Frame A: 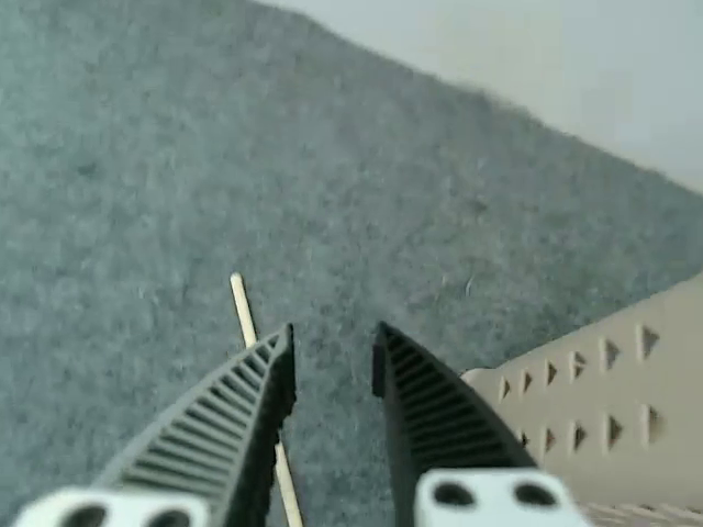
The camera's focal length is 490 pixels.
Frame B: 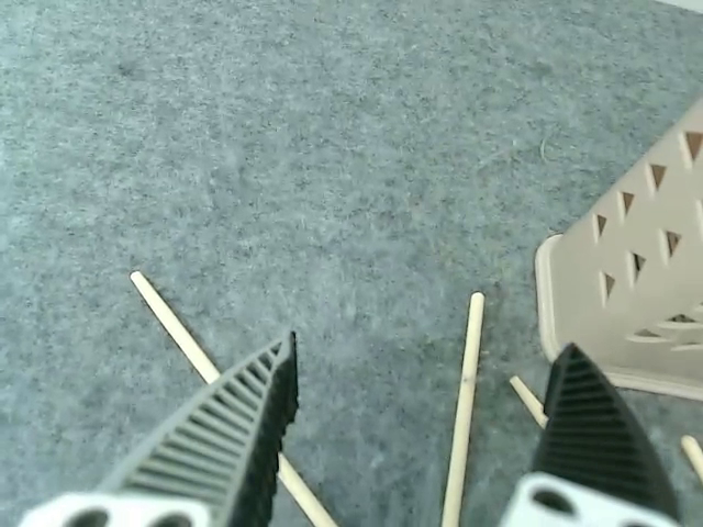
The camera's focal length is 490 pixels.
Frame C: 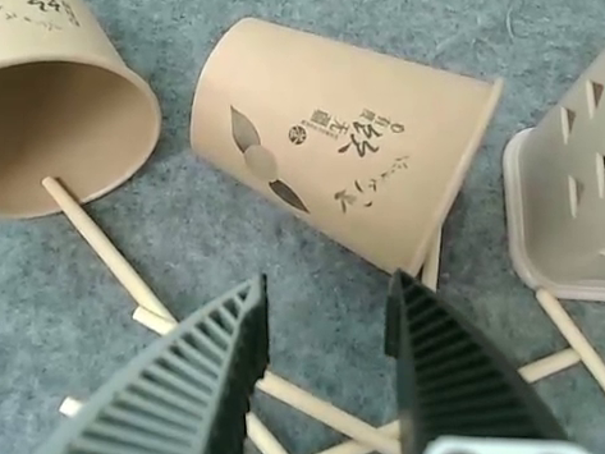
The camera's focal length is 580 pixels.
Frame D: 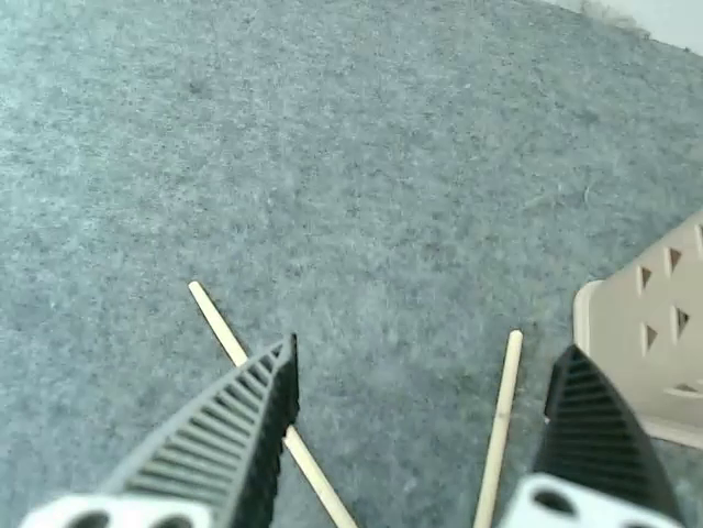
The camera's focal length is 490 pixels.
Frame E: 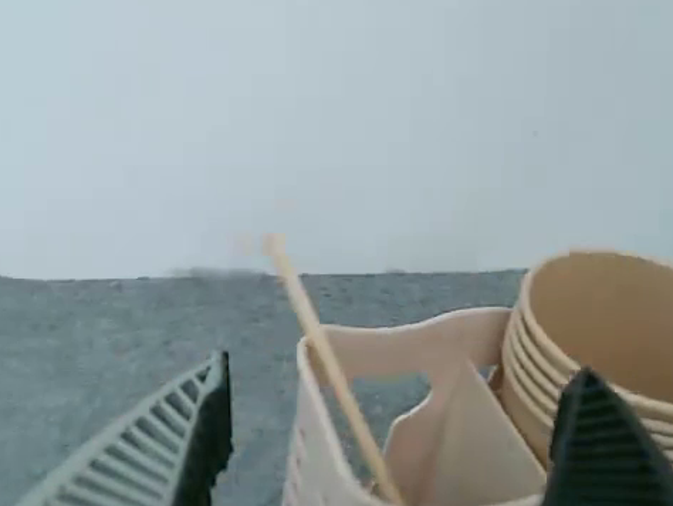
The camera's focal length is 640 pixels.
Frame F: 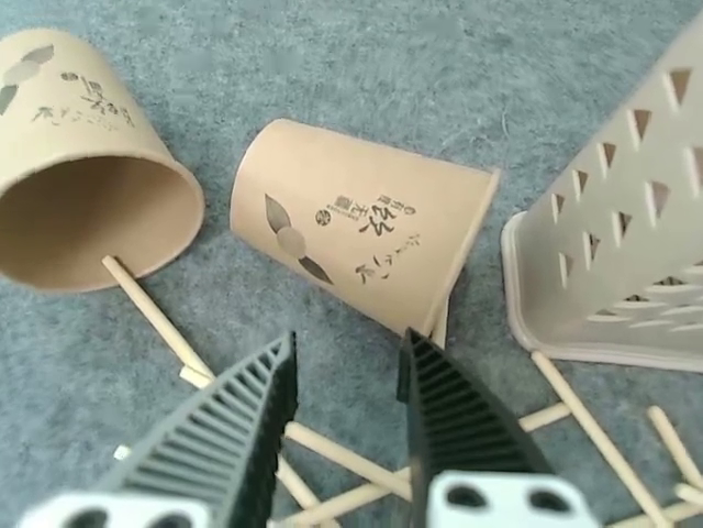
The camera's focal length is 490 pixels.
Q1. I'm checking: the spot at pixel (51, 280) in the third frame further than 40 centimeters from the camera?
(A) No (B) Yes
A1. (A)

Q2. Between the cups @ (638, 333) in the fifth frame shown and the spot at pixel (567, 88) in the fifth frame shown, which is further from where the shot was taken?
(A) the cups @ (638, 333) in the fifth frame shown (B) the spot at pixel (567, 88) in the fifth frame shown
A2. (B)

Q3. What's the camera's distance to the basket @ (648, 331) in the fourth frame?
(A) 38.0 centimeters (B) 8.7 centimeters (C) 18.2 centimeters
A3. (C)

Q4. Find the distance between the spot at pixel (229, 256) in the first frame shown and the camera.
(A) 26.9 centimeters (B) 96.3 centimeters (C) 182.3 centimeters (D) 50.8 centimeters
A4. (A)

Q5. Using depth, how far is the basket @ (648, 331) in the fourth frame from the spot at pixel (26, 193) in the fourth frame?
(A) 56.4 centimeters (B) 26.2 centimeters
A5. (B)

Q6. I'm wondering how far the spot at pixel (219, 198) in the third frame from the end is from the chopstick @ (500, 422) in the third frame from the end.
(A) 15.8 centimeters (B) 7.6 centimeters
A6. (A)

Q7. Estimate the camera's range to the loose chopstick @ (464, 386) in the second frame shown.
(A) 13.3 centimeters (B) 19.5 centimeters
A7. (B)

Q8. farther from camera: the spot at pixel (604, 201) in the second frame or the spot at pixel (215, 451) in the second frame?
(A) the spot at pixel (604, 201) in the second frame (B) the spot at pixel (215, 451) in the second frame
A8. (A)

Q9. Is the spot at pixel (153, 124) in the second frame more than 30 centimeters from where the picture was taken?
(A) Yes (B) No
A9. (B)

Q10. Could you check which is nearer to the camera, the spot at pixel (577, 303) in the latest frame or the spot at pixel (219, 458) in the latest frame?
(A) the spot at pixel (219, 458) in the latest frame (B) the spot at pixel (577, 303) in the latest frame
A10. (A)

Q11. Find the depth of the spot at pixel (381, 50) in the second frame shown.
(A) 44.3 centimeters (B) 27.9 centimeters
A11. (B)

